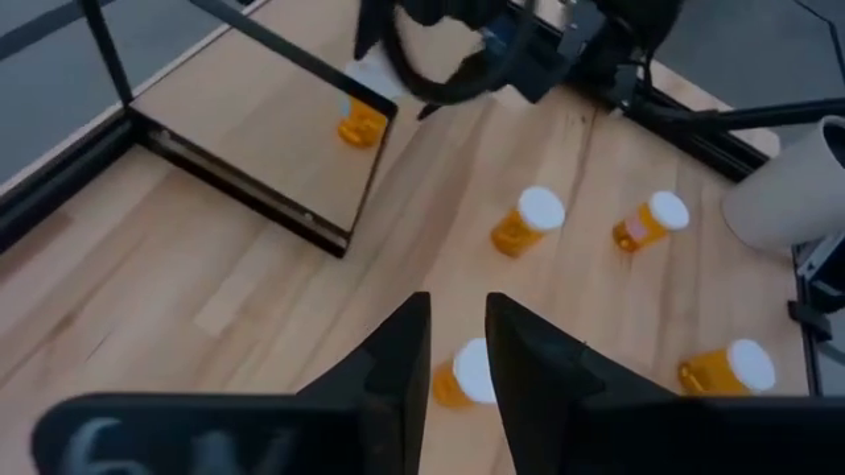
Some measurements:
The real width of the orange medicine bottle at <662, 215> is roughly 0.04 m.
